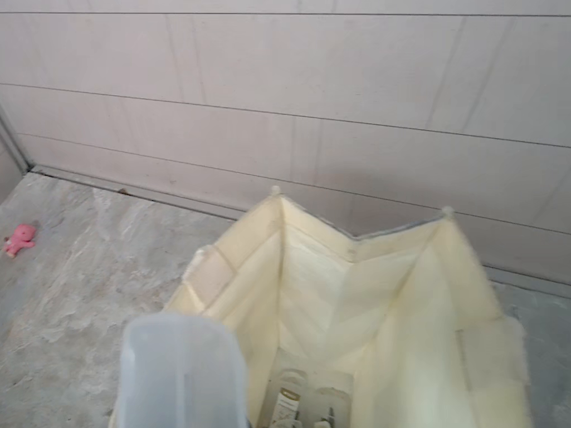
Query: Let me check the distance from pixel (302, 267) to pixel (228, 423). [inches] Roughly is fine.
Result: 12 inches
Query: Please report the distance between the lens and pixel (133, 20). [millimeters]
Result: 474 millimeters
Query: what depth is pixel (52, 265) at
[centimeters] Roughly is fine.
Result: 61 centimeters
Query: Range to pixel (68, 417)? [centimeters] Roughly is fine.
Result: 47 centimeters
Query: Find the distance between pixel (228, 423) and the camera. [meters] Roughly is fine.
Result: 0.07 meters
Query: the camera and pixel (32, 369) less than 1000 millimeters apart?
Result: yes
